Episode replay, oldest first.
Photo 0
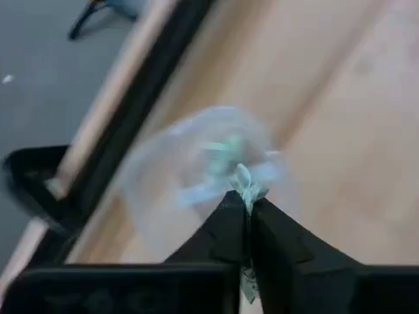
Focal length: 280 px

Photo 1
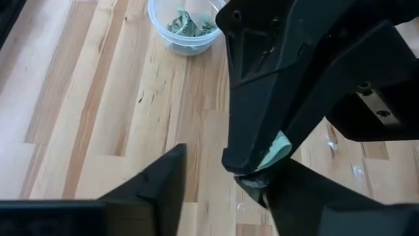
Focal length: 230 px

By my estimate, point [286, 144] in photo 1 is 0.08 metres from the camera.
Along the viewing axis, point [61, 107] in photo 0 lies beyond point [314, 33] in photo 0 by 1.04 metres.
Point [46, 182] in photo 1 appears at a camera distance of 0.24 metres.
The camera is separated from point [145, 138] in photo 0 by 0.22 metres.
